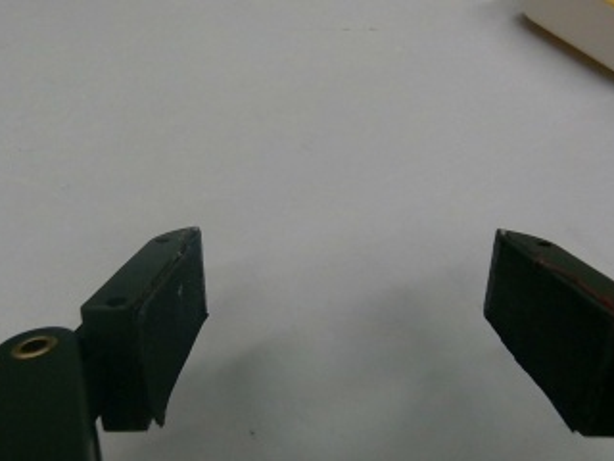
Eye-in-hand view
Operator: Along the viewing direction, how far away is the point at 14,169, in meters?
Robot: 0.190m
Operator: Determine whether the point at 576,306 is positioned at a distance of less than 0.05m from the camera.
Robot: no
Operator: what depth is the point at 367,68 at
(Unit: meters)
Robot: 0.265m
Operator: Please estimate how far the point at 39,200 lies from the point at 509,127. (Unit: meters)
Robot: 0.241m
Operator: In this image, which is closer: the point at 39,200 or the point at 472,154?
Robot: the point at 39,200
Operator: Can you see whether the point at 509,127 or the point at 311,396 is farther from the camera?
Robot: the point at 509,127
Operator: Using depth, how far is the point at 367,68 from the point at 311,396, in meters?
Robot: 0.206m
